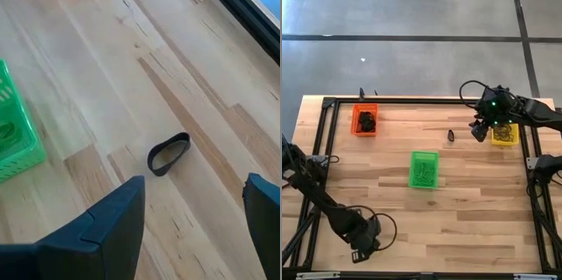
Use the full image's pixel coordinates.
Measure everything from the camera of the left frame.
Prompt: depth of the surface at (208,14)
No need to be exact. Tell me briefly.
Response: The surface at (208,14) is at a depth of 35 cm.

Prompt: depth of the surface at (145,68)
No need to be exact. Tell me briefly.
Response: The surface at (145,68) is at a depth of 34 cm.

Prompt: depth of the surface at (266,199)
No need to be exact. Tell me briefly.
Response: The surface at (266,199) is at a depth of 8 cm.

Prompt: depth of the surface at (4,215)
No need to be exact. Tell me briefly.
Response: The surface at (4,215) is at a depth of 31 cm.

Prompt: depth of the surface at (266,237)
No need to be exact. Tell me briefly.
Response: The surface at (266,237) is at a depth of 8 cm.

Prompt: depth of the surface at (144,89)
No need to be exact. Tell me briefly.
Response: The surface at (144,89) is at a depth of 33 cm.

